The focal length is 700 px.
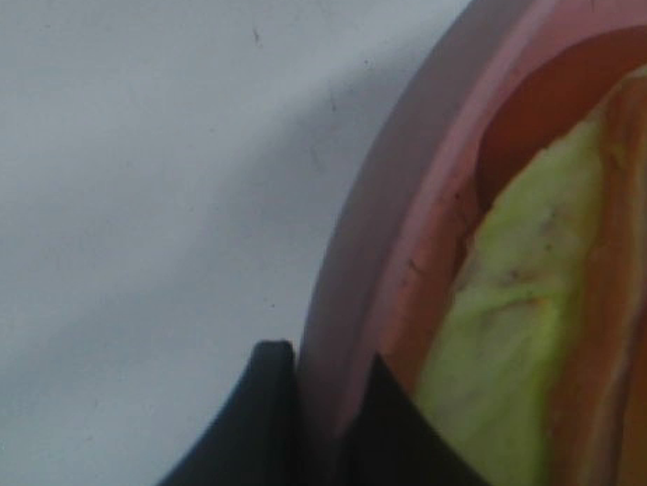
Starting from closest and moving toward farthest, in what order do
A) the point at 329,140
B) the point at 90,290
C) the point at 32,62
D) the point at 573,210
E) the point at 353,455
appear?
the point at 353,455
the point at 573,210
the point at 32,62
the point at 90,290
the point at 329,140

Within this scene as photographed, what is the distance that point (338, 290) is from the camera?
0.10m

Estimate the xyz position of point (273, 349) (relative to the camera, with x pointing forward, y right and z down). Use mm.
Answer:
(112, -8, 17)

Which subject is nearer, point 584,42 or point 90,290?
point 584,42

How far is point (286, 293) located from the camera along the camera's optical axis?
0.30 m

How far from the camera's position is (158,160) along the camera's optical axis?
257 mm

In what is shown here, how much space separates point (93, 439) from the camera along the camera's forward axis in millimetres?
265

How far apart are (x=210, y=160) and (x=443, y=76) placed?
18.1 centimetres

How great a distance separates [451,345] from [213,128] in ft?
0.56

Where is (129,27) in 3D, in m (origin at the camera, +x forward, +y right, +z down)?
(0.242, -0.068, -0.076)

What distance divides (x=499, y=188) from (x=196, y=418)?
20.3cm

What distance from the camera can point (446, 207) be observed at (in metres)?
0.12

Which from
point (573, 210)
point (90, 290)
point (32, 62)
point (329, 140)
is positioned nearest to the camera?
point (573, 210)

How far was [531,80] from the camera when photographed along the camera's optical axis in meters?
0.12

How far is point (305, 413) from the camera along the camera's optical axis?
0.324ft

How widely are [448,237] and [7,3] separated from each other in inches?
7.05

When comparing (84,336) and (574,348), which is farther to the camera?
(84,336)

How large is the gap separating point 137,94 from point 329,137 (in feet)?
0.27

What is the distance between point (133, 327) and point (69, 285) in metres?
0.03

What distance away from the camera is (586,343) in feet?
0.38

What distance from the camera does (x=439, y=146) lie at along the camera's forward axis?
90 mm

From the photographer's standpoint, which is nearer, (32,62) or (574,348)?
(574,348)

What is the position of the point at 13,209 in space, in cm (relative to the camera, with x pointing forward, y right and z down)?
(23.5, -10.5, -1.1)
